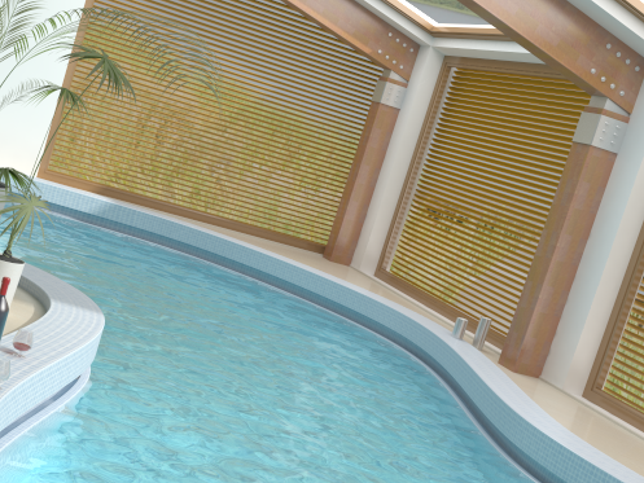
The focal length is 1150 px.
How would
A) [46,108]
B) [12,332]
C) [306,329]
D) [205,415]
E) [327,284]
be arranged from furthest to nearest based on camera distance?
[46,108] → [327,284] → [306,329] → [205,415] → [12,332]

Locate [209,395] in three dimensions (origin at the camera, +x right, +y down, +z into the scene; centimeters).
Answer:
(-74, 101, 749)

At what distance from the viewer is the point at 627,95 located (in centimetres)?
1063

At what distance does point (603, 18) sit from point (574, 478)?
440 centimetres

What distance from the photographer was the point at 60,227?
41.7 feet

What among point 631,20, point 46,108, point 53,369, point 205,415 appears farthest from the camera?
point 46,108

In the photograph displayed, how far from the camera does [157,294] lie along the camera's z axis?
1050cm

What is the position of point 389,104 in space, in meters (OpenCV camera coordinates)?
(0.88, -1.80, 15.24)

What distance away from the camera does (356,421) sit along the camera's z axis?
8.08 meters

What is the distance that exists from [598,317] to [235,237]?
5555 mm

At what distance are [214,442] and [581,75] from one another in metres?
5.55

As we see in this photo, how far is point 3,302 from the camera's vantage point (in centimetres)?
529

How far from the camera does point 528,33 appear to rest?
1018cm

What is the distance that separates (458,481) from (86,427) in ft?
8.41

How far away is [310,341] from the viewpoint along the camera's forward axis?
10593mm

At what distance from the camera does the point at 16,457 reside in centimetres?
524

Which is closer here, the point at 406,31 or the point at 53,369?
the point at 53,369

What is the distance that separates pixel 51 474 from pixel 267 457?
5.41 feet

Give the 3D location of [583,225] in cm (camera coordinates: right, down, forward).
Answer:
(239, -14, 1075)

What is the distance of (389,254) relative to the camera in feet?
49.8

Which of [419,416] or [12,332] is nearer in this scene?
[12,332]

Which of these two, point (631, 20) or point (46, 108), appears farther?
point (46, 108)

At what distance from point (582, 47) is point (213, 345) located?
4.26 m
